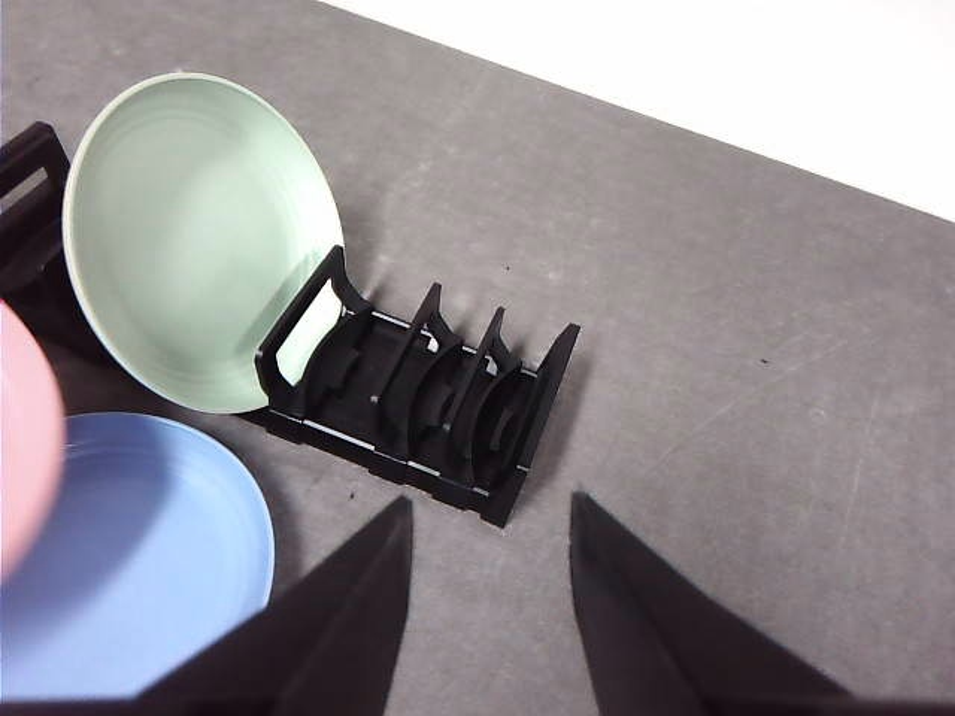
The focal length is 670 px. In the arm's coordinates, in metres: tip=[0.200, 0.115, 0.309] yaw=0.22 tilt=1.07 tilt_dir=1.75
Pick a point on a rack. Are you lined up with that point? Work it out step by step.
Rack: at (427, 396)
Going straight down, the gripper lands: below the image
Gap right in the image ~ -0.020 m
Gap up in the image ~ 0.222 m
Image right, in the arm's axes = (cos(yaw), sin(yaw)) = (cos(0.22), sin(0.22)) = (0.976, 0.218)
Image up, in the arm's axes = (-sin(yaw), cos(yaw)) = (-0.218, 0.976)
Move = gap right * image right + gap up * image up = -0.020 * (0.976, 0.218) + 0.222 * (-0.218, 0.976) = (-0.068, 0.212) m
Target = tip + move = (0.200, 0.115) + (-0.068, 0.212) = (0.132, 0.327) m
Distance to move = sqrt((-0.068)**2 + 0.212**2) = 0.223 m
Lined up (within 0.02 m)? 0.223 >= 0.02, so no
